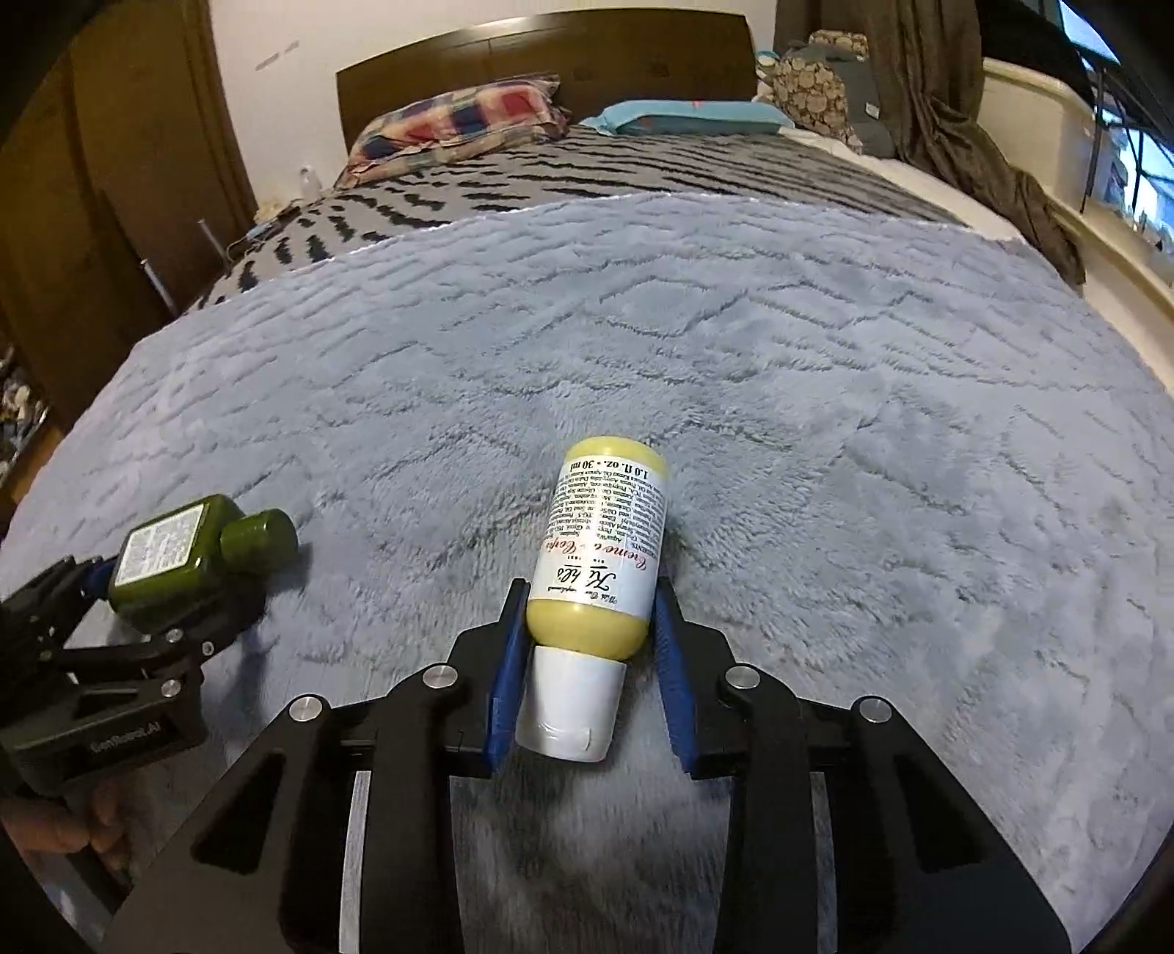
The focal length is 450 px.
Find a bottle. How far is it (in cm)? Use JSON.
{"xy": [593, 588], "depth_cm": 9.6}
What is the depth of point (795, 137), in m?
0.892
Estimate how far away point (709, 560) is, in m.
0.131
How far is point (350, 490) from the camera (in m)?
0.170
